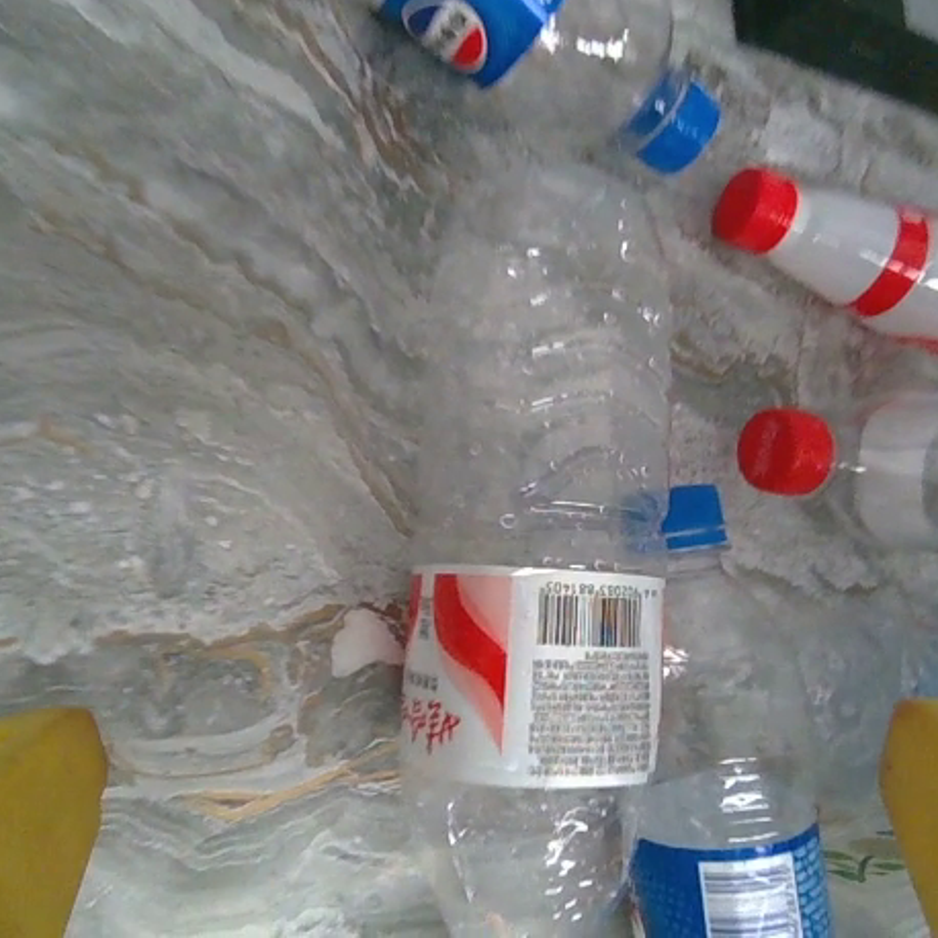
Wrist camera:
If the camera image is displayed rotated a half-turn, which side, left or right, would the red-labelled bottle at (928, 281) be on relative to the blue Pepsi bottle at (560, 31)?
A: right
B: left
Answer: B
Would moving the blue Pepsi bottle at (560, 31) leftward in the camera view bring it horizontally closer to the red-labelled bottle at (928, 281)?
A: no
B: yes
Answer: A
